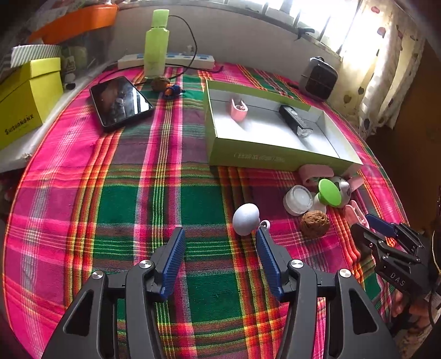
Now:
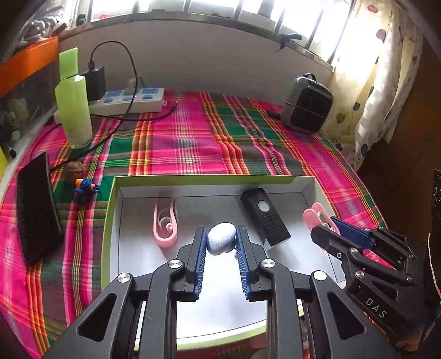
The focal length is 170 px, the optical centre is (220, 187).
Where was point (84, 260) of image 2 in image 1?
[174, 123]
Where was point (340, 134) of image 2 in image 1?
[347, 113]
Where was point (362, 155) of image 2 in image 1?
[365, 128]
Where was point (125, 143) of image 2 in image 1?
[195, 78]
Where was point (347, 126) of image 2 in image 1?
[353, 108]
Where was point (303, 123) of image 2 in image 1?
[315, 92]
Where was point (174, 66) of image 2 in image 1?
[215, 43]
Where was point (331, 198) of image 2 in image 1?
hidden
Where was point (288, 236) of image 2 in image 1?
[311, 129]
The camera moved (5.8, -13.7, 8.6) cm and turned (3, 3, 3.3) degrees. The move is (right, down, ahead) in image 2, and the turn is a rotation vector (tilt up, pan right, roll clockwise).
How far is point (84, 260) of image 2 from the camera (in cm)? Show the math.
In image 1: (174, 123)
Lens distortion: too large to triangulate
Depth by eye ≈ 11.3 cm
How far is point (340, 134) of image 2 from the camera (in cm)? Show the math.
In image 1: (347, 113)
Lens distortion: too large to triangulate
Depth by eye ≈ 57.2 cm
